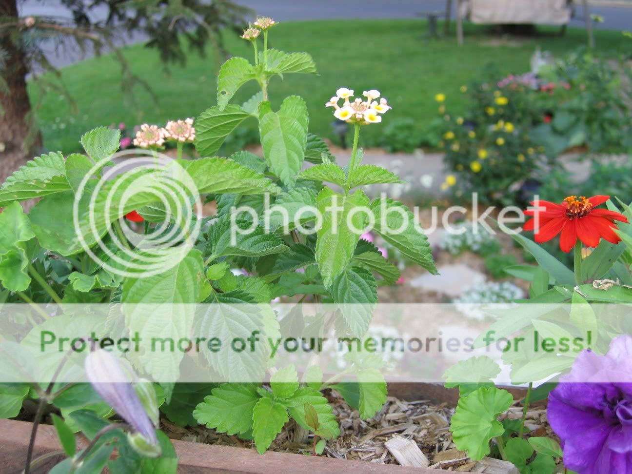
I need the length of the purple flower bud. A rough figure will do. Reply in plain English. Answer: Somewhere around 6 centimetres.
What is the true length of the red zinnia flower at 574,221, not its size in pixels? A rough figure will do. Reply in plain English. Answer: Roughly 7 centimetres.
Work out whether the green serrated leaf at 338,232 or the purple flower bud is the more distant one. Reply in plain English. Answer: the green serrated leaf
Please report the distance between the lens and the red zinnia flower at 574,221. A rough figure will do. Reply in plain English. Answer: Looks like 64 centimetres.
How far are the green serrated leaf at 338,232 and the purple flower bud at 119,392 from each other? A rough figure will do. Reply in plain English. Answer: 17 centimetres
